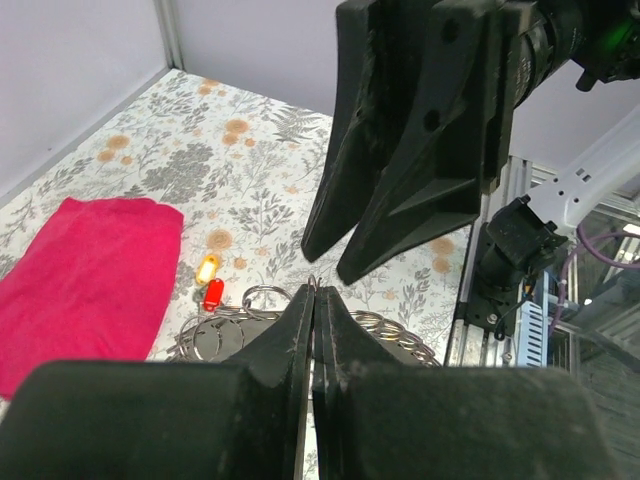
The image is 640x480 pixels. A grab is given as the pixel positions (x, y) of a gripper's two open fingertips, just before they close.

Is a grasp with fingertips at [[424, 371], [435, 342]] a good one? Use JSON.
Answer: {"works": false, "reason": "off_balance"}

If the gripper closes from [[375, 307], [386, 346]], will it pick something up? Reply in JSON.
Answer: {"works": true}

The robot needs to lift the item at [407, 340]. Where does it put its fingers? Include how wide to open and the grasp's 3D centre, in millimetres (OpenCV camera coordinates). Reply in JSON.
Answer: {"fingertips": [[397, 354], [411, 322]], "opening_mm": 53, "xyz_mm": [112, 126, 529]}

